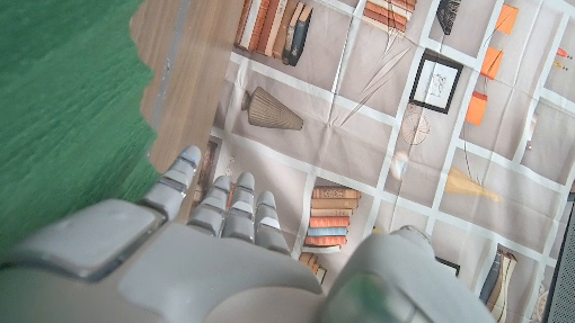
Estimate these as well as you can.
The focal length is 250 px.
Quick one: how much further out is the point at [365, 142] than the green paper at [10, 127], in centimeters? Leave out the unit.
46.5

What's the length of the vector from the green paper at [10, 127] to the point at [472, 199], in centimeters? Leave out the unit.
73.7

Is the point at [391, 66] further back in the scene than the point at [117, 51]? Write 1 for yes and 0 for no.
1

